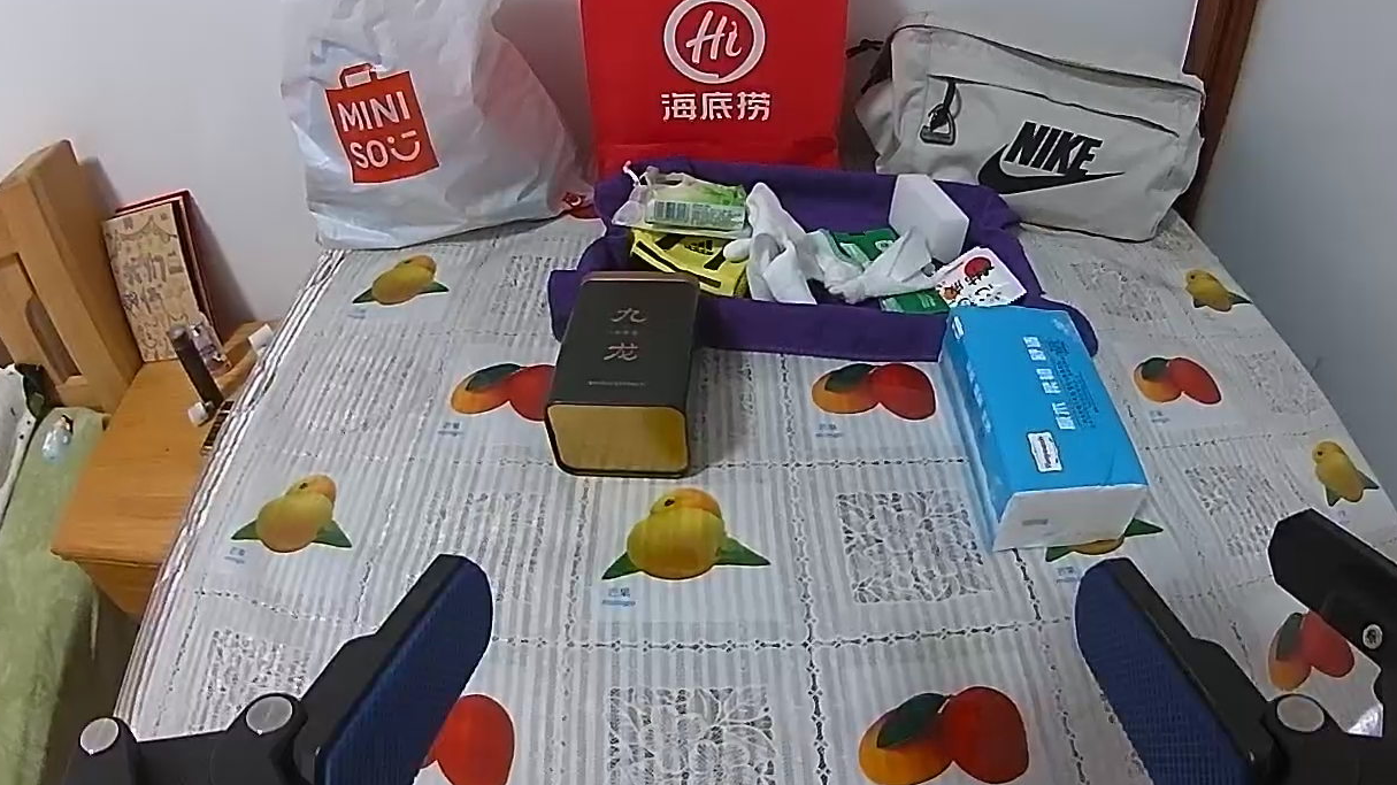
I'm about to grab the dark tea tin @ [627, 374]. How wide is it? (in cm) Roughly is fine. 8 centimeters
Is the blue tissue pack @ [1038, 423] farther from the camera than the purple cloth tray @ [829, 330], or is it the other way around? The purple cloth tray
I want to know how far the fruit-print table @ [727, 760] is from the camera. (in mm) 287 millimeters
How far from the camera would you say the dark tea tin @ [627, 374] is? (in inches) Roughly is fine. 15 inches
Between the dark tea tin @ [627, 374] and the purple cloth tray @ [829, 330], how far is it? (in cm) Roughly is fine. 16 centimeters
